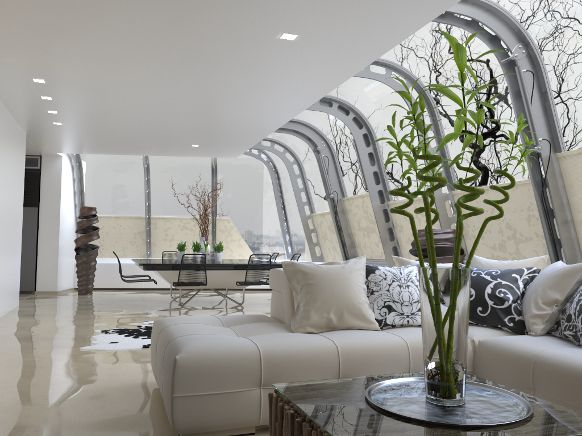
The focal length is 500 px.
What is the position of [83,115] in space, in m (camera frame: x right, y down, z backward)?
(-3.01, -1.49, -7.32)

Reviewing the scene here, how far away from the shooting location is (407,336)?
3093 millimetres

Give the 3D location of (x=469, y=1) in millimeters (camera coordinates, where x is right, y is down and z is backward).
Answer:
(1585, -1929, -4485)

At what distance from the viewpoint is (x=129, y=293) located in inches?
428

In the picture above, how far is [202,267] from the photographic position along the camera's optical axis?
776 centimetres

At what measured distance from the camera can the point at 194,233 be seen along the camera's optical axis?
12093mm

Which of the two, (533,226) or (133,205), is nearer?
(533,226)

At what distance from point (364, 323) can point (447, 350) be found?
138 centimetres

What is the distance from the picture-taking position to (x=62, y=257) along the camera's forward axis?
10.8 metres

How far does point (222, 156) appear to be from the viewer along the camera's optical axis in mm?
10467

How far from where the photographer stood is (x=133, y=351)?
4.84 m

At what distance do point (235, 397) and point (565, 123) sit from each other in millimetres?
3875

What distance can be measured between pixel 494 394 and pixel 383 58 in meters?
4.65

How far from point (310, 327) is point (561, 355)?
1.42m

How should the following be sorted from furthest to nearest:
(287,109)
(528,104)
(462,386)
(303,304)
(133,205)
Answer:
(133,205) → (287,109) → (528,104) → (303,304) → (462,386)

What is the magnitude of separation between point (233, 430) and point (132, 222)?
989 cm

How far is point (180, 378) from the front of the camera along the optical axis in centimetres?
254

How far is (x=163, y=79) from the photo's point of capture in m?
5.71

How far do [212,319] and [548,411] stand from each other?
7.76 ft

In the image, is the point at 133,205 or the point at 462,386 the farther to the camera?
the point at 133,205

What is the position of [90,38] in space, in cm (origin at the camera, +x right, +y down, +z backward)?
(-183, -164, -461)

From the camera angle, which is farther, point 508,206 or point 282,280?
point 508,206

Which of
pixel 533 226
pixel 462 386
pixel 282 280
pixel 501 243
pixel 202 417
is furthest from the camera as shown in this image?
pixel 501 243
